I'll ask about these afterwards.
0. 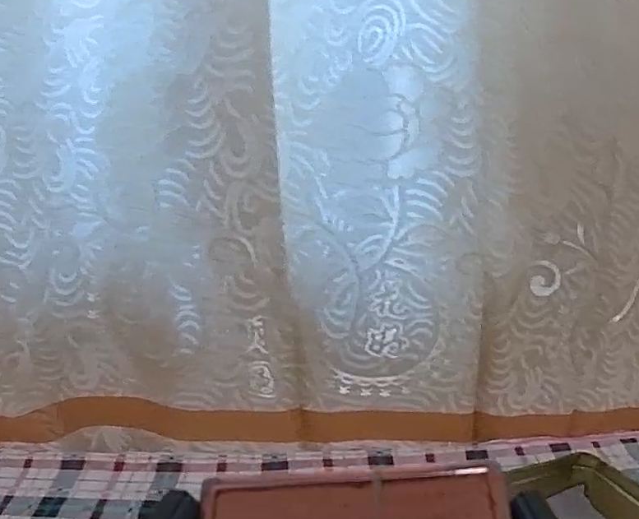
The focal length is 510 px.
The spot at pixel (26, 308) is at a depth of 14.2 in.
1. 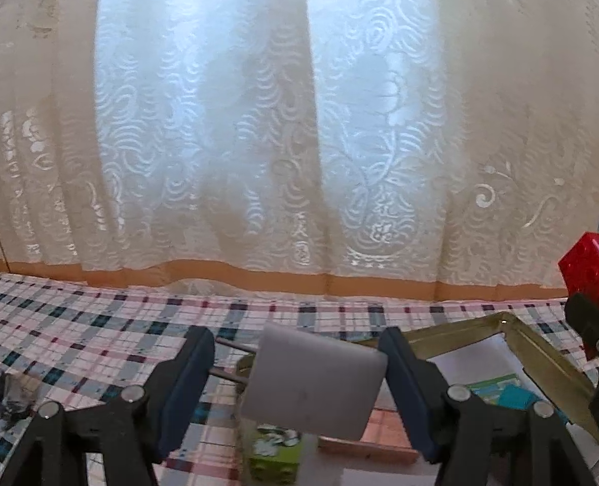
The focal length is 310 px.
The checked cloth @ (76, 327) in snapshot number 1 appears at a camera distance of 11.9 in.
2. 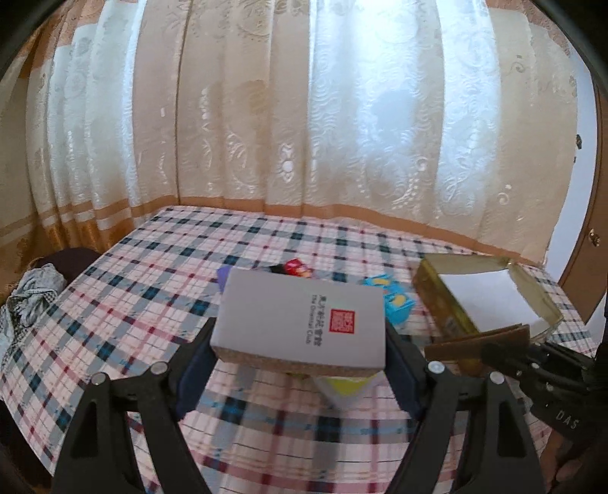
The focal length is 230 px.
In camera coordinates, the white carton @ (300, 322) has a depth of 3.8 in.
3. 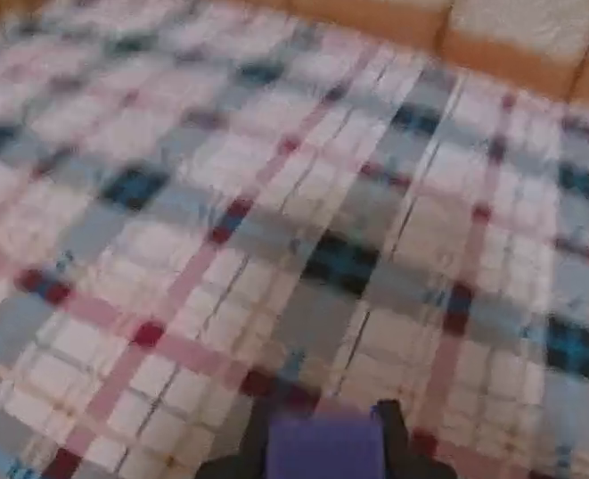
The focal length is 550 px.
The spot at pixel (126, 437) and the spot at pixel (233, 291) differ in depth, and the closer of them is the spot at pixel (126, 437).
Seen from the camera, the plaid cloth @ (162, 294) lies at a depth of 6.5 in.
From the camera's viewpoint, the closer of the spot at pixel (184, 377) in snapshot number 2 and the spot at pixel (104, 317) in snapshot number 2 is the spot at pixel (184, 377) in snapshot number 2.
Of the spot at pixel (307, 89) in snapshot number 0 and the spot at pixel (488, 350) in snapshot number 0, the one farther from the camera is the spot at pixel (488, 350) in snapshot number 0.
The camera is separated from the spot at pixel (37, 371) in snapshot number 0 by 14.7 in.
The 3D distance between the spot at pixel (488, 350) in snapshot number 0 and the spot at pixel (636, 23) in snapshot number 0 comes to 12.4 in.
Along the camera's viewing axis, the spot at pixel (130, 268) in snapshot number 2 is 12.2 in out.
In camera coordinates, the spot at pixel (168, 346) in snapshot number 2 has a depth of 8.3 in.
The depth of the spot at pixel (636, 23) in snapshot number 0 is 12.7 in.
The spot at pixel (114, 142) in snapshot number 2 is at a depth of 15.7 in.
